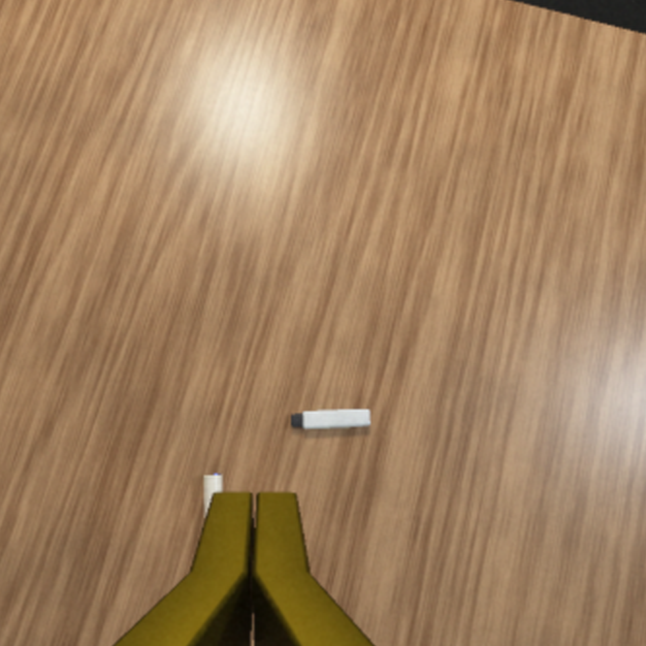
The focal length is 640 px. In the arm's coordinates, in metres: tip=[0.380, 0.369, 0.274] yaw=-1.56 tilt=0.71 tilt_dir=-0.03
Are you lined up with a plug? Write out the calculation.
Plug: pixel (330, 419)
Where the gripper would land if it went straight down: (259, 492)
Offset right in the image ≈ 0.040 m
Offset up in the image ≈ 0.042 m
Image right, in the arm's axes = (cos(yaw), sin(yaw)) = (cos(-1.56), sin(-1.56)) = (0.011, -1.000)
Image up, in the arm's axes = (-sin(yaw), cos(yaw)) = (1.000, 0.011)
Move = offset right × image right + offset up × image up = 0.040 × (0.011, -1.000) + 0.042 × (1.000, 0.011) = (0.042, -0.040) m
Target = tip + move = (0.380, 0.369) + (0.042, -0.040) = (0.422, 0.329) m
Distance to move = √(0.042² + (-0.040)²) = 0.058 m
Lined up (within 0.02 m)? 0.058 ≥ 0.02, so no
